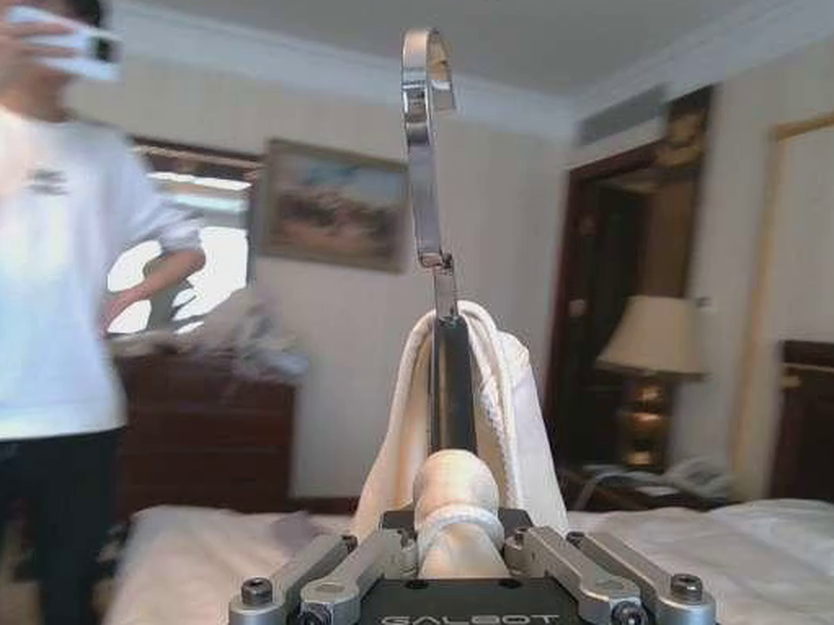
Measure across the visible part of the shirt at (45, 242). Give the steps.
True size: about 59.0 cm
Opposite edges: (40, 121), (53, 435)
Apparent size = sqrt((53 - 40)^2 + (435 - 121)^2) = 314 px
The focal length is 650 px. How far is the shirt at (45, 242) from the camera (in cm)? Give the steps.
Distance = focal length * true size / apparent size = 650 * 59.0 / 314 = 122.1 cm
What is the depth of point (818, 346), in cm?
214.0
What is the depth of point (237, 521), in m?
1.54
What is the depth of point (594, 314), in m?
3.78
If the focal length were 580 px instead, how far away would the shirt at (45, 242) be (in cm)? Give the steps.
Distance = focal length * true size / apparent size = 580 * 59.0 / 314 = 109.0 cm
